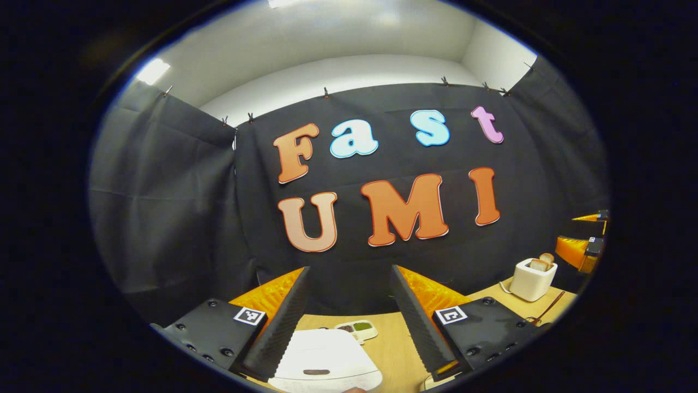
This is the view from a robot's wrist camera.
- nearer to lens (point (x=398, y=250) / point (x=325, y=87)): point (x=398, y=250)
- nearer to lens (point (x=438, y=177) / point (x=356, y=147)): point (x=438, y=177)
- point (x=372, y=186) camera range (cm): 74.8
